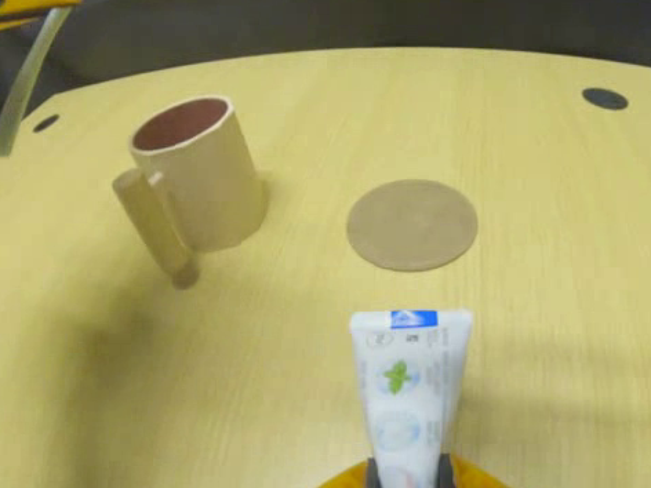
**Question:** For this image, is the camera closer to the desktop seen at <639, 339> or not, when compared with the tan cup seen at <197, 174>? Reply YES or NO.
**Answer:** YES

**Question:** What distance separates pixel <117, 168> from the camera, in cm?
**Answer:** Roughly 43.3 cm.

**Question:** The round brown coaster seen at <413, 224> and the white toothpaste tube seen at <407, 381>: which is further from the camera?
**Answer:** the round brown coaster

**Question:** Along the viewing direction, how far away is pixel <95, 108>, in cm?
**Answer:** Looks like 60.0 cm.

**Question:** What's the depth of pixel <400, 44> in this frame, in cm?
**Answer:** Estimated at 55.0 cm.

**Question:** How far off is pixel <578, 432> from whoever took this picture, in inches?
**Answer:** It's roughly 6.8 in from the lens.

